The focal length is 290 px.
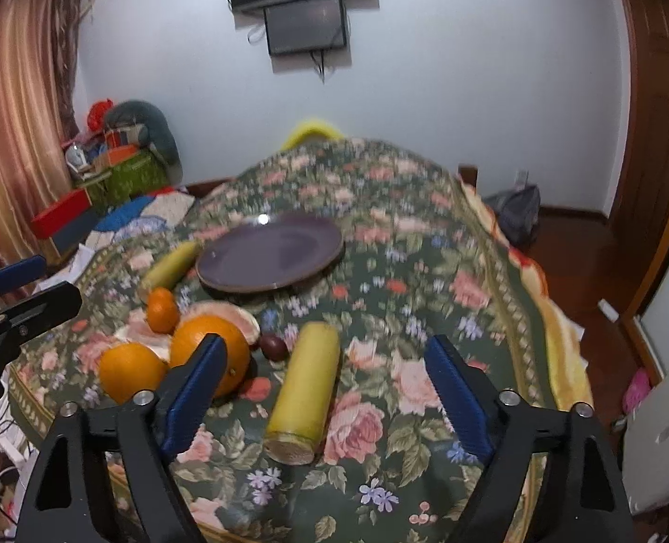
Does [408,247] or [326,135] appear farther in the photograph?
[326,135]

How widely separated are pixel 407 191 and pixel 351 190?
4.39 inches

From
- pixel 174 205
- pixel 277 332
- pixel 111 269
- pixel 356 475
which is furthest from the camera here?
pixel 174 205

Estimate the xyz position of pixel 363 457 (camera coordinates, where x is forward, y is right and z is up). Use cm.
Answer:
(16.5, 2.0, -12.5)

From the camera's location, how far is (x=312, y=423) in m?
0.165

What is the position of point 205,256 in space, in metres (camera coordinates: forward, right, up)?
(0.371, -0.176, 0.020)

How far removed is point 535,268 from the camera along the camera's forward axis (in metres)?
0.428

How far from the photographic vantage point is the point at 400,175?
0.607 meters

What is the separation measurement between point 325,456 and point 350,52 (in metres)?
1.573

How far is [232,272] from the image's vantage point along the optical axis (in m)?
0.346

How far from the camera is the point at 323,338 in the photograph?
221 mm

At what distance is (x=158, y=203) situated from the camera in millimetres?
978

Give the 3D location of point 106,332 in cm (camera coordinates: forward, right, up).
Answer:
(25.2, -25.9, -7.2)

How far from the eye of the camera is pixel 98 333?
24.4cm

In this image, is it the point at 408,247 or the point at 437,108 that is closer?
the point at 408,247

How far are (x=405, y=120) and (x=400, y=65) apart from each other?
0.994 ft

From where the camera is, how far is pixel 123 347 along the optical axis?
176 millimetres

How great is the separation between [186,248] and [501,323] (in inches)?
15.49

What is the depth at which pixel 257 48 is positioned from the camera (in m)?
1.156

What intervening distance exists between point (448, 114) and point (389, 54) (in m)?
0.441

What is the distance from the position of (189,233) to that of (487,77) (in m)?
1.586

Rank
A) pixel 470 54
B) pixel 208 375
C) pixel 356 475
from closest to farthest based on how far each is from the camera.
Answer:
pixel 208 375, pixel 356 475, pixel 470 54

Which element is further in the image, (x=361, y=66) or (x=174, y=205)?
(x=361, y=66)
